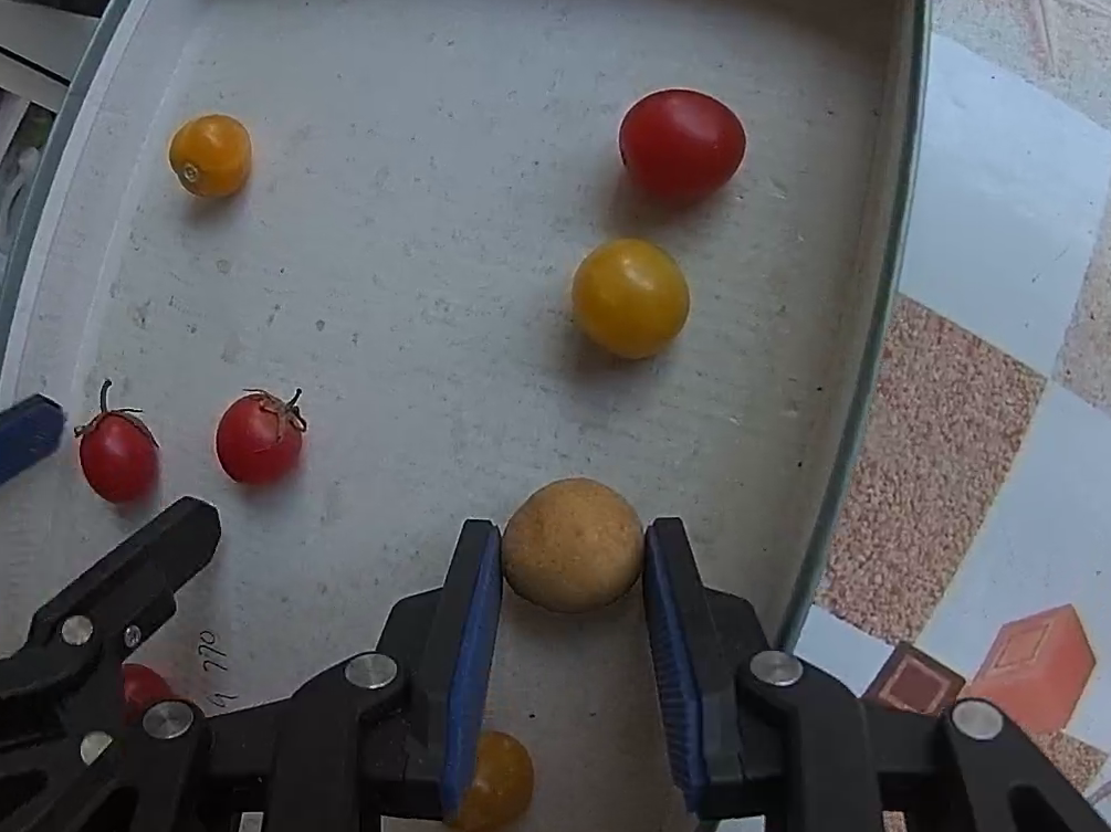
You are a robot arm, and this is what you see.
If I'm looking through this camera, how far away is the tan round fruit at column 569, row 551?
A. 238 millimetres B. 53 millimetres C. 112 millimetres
C. 112 millimetres
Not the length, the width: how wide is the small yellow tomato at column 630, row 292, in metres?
0.021 metres
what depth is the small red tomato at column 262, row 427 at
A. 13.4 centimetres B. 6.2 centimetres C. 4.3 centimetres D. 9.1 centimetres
A. 13.4 centimetres
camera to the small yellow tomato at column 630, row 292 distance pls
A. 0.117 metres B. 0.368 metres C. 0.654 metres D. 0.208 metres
A. 0.117 metres
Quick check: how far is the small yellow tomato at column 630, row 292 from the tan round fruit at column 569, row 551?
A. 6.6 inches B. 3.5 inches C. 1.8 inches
C. 1.8 inches
